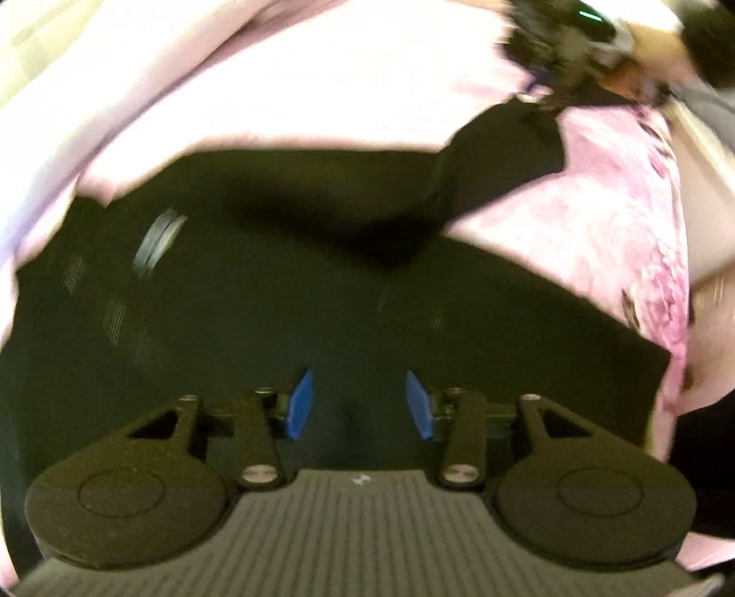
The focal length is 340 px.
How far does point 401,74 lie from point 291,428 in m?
0.561

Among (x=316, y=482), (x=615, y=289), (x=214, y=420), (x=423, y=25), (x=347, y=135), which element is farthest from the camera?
(x=423, y=25)

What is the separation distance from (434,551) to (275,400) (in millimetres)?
77

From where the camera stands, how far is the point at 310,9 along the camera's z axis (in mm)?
567

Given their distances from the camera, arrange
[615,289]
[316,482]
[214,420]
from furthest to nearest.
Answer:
[615,289]
[214,420]
[316,482]

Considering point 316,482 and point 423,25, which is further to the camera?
point 423,25

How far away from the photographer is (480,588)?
0.034m

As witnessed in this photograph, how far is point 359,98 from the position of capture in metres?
0.435

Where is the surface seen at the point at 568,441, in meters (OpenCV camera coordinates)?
(0.048, 0.033, 0.067)

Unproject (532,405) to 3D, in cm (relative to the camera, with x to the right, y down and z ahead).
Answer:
(5.0, 3.1, 9.2)

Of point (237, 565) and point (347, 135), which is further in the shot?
point (347, 135)

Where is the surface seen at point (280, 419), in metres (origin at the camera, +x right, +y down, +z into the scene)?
(-0.026, 0.036, 0.100)

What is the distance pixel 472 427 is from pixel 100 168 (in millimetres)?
541

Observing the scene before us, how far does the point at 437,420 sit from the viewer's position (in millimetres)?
101

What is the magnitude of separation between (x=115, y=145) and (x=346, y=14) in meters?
0.620

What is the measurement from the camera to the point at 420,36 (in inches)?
21.71

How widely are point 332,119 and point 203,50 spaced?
28.8cm

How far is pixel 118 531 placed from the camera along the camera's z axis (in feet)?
0.122

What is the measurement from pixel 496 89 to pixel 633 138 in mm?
266

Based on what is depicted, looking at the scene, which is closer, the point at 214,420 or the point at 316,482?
the point at 316,482

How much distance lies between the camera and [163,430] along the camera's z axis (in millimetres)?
81

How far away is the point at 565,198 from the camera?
1.146 ft

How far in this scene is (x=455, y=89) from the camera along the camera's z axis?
45.5 cm
